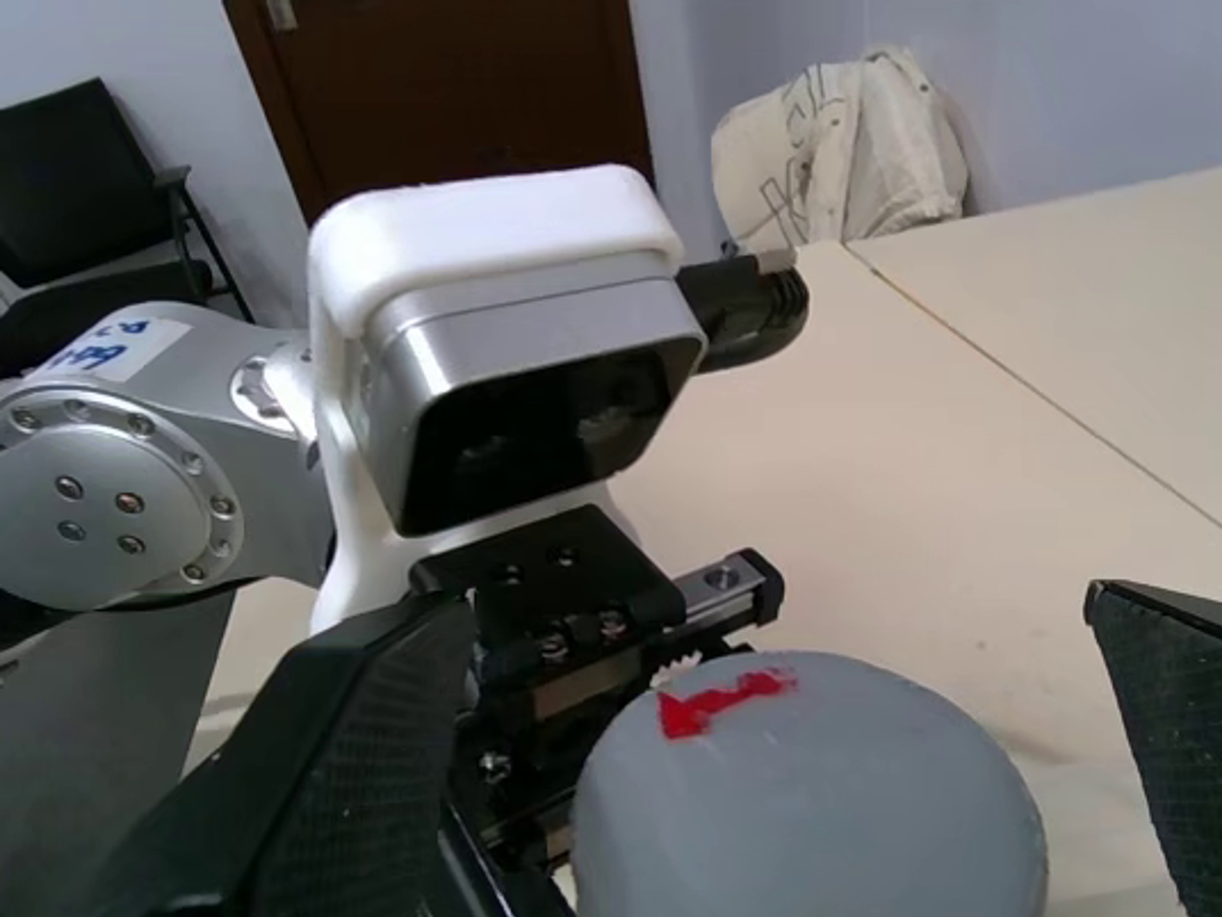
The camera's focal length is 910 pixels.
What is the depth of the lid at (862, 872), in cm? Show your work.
Physical size ≈ 4.4 cm
Edge pixels: (575, 872), (1047, 872)
Size in pixels = 1047 - 575 = 472 px
Distance from the camera = focal length × physical size / size in pixels = 910 × 4.4 / 472 = 8.5 cm
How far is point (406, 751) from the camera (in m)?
0.078
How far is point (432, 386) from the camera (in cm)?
9.9
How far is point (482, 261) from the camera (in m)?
0.103
